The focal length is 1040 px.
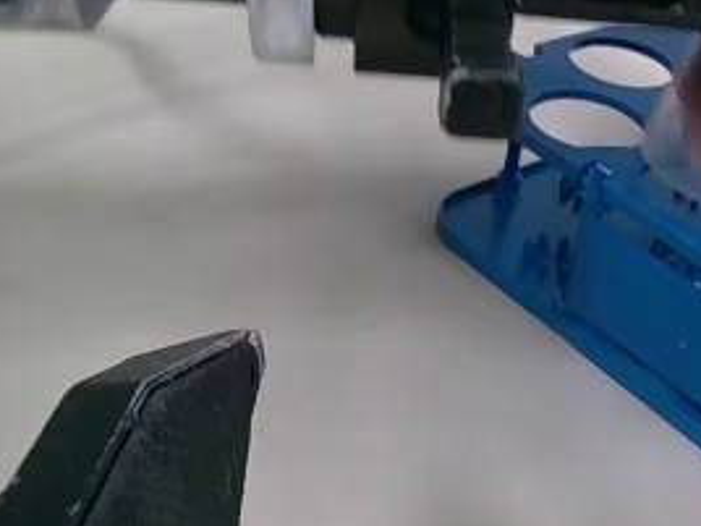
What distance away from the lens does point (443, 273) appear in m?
0.25

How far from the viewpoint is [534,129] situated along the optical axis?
224 mm

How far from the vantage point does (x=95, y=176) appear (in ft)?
0.88

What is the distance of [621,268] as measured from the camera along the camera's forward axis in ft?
0.72

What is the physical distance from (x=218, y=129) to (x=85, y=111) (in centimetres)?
3.5

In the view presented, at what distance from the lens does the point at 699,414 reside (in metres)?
0.21

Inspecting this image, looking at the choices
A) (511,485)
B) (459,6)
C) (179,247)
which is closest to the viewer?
(459,6)

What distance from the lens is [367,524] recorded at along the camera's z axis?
0.19 m

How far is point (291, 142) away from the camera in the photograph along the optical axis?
0.949 feet

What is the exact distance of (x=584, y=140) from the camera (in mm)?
270

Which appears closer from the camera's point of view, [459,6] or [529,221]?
[459,6]

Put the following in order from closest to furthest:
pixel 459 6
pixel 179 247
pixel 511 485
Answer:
pixel 459 6, pixel 511 485, pixel 179 247

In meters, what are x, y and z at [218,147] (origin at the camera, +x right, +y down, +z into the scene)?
(-0.033, -0.030, 0.284)

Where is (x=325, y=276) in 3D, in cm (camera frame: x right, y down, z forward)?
(-0.5, 0.3, 24.6)

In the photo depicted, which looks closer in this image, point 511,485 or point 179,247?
point 511,485

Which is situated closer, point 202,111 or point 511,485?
point 511,485

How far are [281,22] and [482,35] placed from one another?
4.1 cm

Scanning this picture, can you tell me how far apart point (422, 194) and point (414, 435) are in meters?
0.09

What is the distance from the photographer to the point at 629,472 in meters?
0.20

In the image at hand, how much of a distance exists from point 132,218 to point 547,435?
11.2 centimetres

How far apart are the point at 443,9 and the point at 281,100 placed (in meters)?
0.15

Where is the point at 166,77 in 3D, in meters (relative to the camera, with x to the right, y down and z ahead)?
(-0.051, -0.052, 0.312)

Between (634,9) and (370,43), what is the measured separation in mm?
45
